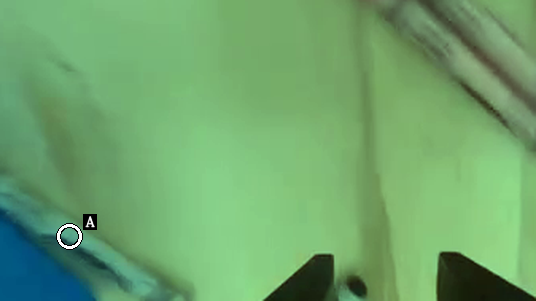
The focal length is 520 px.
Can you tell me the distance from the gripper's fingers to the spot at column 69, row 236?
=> 0.10 m.
